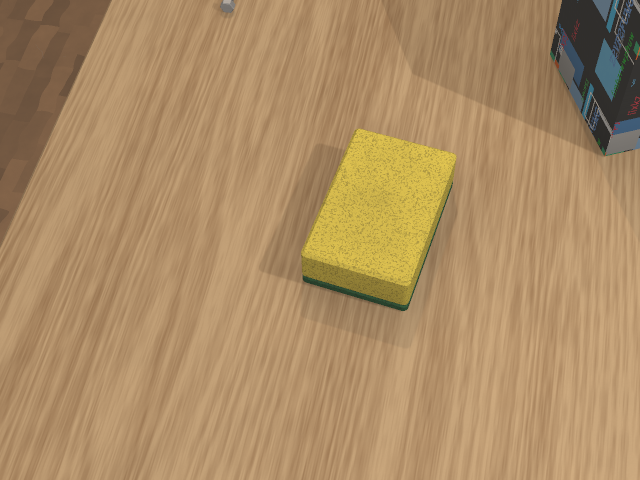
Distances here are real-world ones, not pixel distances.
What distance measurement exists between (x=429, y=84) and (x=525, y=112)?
0.069 meters

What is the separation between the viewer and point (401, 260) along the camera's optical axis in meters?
0.616

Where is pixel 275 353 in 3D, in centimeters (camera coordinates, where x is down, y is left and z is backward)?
(6.6, 2.6, -61.8)

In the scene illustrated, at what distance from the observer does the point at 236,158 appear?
0.701 meters

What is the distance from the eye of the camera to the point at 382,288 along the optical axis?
2.030ft

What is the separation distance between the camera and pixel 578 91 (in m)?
0.712

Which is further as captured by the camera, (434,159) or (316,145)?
(316,145)

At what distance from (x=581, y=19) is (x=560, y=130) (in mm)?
74

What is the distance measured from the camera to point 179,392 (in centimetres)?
60.6

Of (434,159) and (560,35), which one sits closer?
(434,159)

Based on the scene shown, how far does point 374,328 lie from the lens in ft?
2.056

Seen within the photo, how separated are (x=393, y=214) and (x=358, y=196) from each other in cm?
2.5

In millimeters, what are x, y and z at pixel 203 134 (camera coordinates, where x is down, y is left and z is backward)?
(-71, 78, -713)

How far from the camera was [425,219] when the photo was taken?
2.072 feet

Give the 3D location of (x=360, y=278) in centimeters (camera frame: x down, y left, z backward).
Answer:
(2.2, -2.4, -61.8)

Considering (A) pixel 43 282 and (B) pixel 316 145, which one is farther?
(B) pixel 316 145

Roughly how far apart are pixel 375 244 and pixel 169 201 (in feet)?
0.476

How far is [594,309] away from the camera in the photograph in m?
0.631

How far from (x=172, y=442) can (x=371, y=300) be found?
144 mm

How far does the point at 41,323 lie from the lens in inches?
24.91

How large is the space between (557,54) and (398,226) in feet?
0.650
